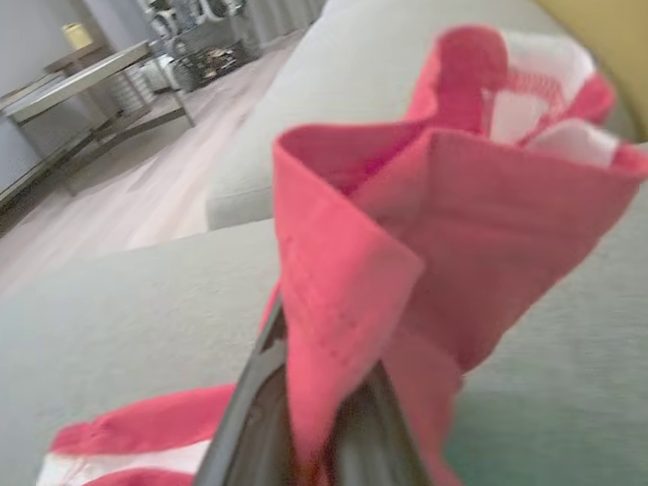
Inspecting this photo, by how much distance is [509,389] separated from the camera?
185 millimetres

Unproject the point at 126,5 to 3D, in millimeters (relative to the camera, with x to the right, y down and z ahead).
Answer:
(-1612, -1940, 3402)

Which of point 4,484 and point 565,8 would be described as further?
point 565,8

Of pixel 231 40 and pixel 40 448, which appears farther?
pixel 231 40

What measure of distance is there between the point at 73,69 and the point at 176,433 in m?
3.113

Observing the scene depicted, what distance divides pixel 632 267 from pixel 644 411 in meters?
0.080

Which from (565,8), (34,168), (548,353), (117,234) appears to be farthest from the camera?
(34,168)

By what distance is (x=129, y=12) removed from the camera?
3.428 metres

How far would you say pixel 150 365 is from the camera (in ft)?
0.948

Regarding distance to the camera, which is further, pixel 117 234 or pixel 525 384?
pixel 117 234

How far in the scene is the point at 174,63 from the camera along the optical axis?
3.110 metres

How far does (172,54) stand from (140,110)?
47.4 centimetres

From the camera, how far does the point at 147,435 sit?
0.188 m

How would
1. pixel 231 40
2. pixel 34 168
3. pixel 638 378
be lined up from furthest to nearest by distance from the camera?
pixel 231 40, pixel 34 168, pixel 638 378

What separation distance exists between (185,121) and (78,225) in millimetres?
970

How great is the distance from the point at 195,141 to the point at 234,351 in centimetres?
197.6

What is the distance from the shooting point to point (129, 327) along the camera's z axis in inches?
13.34

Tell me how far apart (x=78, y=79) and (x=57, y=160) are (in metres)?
0.958

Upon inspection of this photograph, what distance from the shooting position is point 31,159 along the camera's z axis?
7.454 ft

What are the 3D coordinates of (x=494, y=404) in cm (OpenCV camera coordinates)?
(7.4, 7.0, 18.3)

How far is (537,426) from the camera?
16.9 cm

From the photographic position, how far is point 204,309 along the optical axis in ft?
1.045

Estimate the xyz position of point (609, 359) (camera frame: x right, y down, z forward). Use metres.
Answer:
(0.121, 0.050, 0.180)
